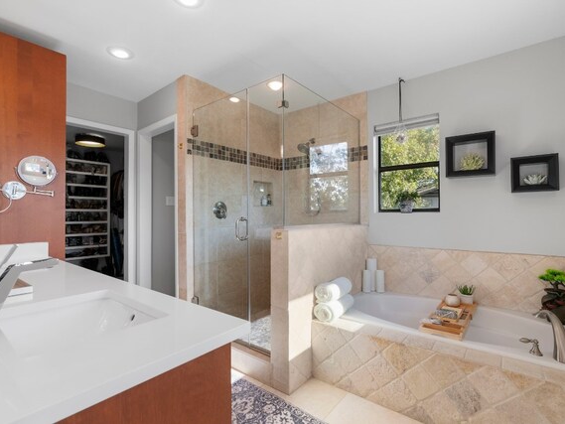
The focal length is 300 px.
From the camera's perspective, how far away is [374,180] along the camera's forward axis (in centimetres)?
292

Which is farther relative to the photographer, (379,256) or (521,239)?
(379,256)

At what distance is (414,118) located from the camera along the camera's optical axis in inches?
107

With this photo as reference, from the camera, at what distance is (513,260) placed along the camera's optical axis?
7.46 feet

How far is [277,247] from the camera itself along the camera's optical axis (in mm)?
2084

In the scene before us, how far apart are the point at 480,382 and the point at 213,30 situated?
8.69 ft

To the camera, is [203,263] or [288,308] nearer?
[288,308]

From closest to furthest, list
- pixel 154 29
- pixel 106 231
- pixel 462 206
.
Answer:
1. pixel 154 29
2. pixel 462 206
3. pixel 106 231

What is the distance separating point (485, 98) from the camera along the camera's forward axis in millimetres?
2383

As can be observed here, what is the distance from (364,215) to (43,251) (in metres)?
2.64

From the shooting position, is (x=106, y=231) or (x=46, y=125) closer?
(x=46, y=125)

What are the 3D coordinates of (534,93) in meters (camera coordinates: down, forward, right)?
(-0.87, 2.19, 1.87)

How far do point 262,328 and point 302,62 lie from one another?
7.30 feet

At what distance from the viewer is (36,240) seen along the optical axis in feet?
6.58

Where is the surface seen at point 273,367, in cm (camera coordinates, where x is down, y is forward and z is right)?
(110, 210, -6)

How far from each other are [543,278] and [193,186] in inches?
111

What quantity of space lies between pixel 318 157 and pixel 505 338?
202cm

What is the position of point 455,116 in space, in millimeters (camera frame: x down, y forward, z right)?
(-808, 2515, 1466)

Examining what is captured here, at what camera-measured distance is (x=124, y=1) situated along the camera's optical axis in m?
1.75

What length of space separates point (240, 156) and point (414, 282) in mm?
1963

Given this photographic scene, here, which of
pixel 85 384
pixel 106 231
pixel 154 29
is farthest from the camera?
pixel 106 231

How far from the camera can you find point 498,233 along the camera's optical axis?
2336mm

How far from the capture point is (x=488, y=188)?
2369mm
